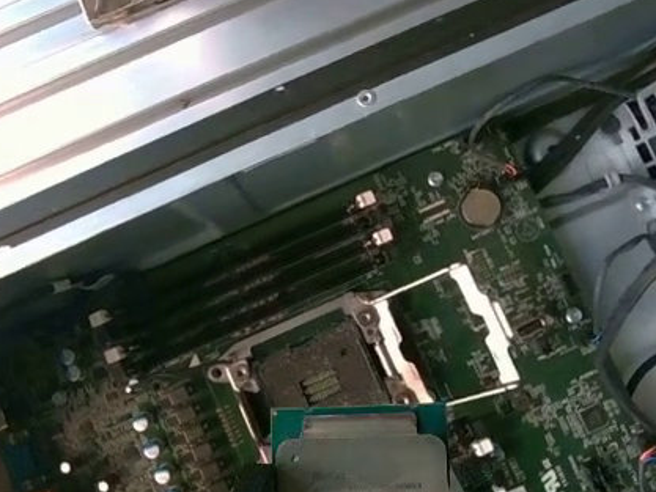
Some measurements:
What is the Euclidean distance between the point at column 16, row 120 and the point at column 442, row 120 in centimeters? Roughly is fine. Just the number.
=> 25
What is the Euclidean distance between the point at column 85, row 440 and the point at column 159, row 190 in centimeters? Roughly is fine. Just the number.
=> 20
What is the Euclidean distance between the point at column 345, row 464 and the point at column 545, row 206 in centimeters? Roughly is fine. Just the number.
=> 23
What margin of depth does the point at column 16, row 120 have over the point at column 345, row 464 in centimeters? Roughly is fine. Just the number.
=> 21
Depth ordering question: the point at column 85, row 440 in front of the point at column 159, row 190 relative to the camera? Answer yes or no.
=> no
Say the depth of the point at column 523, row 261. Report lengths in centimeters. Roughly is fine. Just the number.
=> 33
